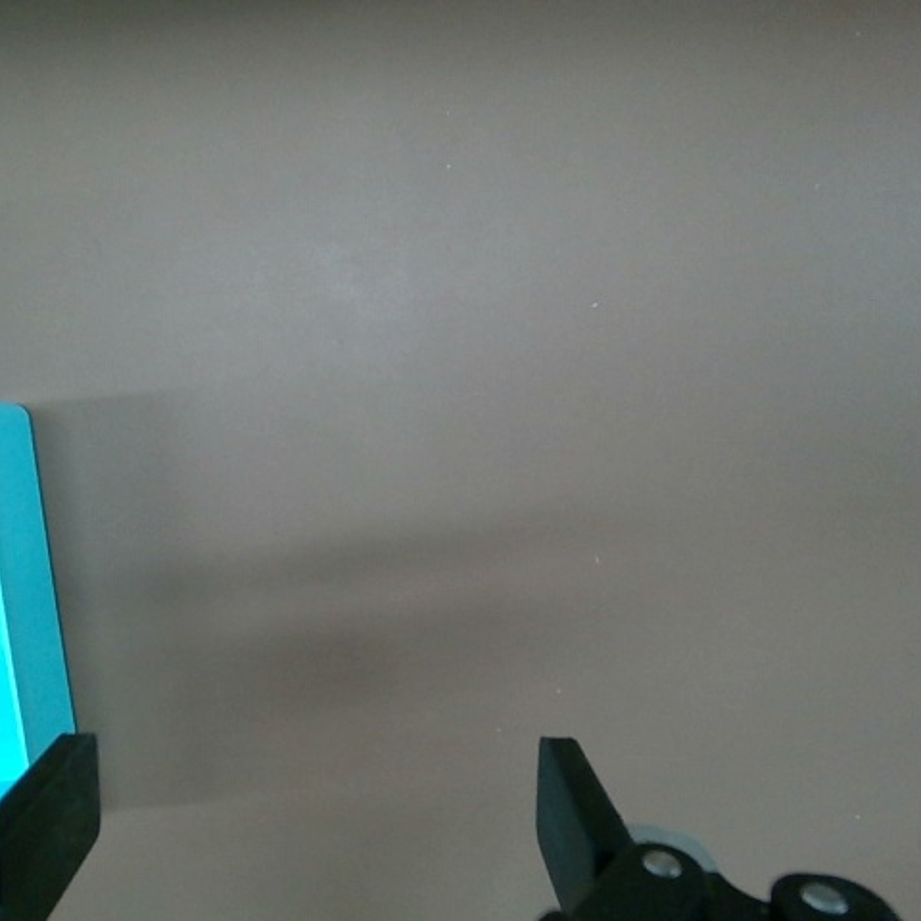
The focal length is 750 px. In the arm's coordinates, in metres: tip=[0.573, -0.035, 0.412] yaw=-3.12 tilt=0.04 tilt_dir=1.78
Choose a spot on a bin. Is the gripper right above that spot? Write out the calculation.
Bin: pixel (6, 574)
Spot straight below the gripper: (350, 485)
Offset right in the image ~ -0.213 m
Offset up in the image ~ -0.037 m
Image right, in the arm's axes = (cos(yaw), sin(yaw)) = (cos(-3.12), sin(-3.12)) = (-1.000, -0.022)
Image up, in the arm's axes = (-sin(yaw), cos(yaw)) = (0.022, -1.000)
Move = offset right * image right + offset up * image up = -0.213 * (-1.000, -0.022) + (-0.037) * (0.022, -1.000) = (0.212, 0.042) m
Target = tip + move = (0.573, -0.035) + (0.212, 0.042) = (0.785, 0.007) m
Distance to move = sqrt(0.212**2 + 0.042**2) = 0.216 m
Lined up (within 0.02 m)? 0.216 >= 0.02, so no
